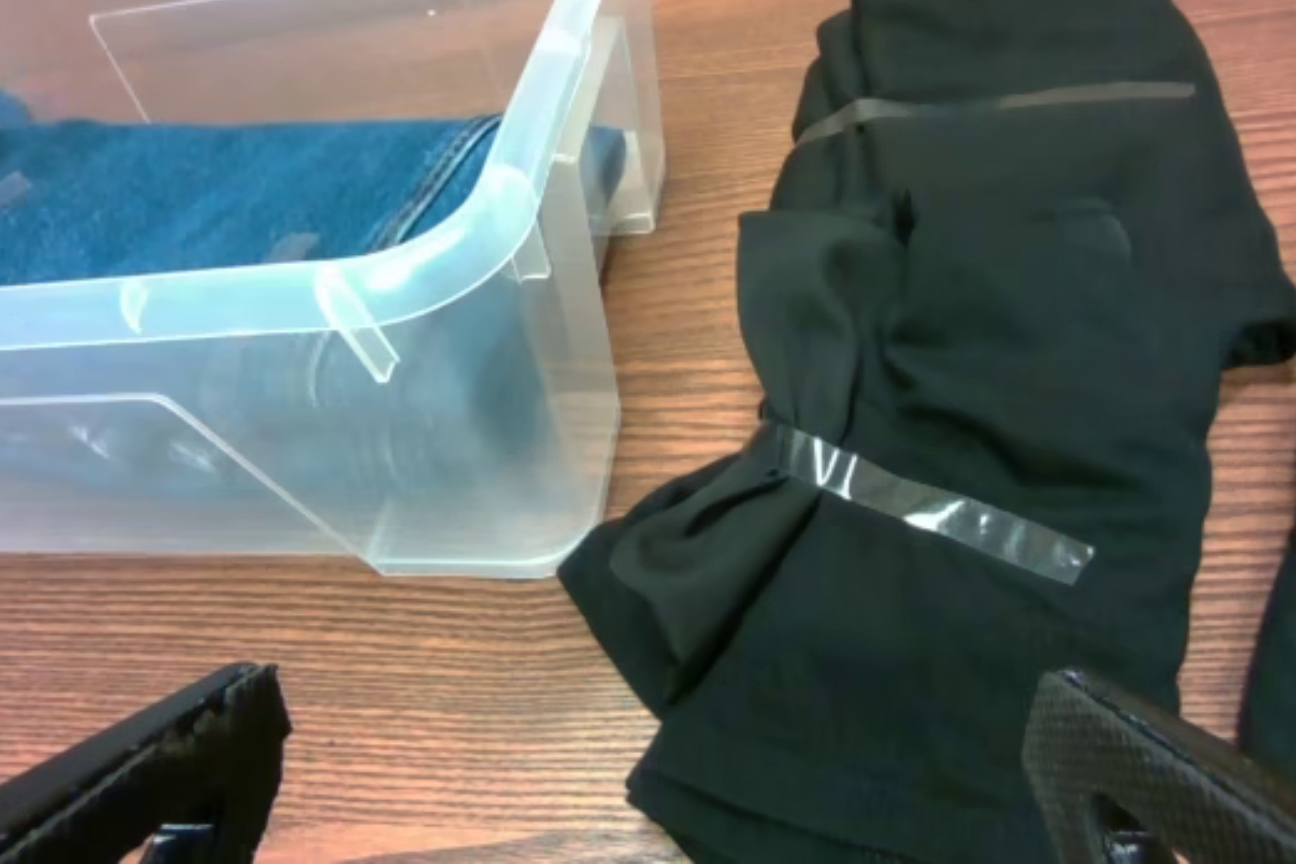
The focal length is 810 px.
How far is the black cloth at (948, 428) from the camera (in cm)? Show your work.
Real span: about 13.1 cm
Edge pixels: (742, 330), (1197, 547)
Span in the image = sqrt((1197 - 742)^2 + (547 - 330)^2) = 504 px
Depth = focal length * real span / span in the image = 810 * 13.1 / 504 = 21.1 cm
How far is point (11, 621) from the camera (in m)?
0.277
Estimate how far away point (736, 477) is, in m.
0.217
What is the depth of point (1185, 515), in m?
0.205
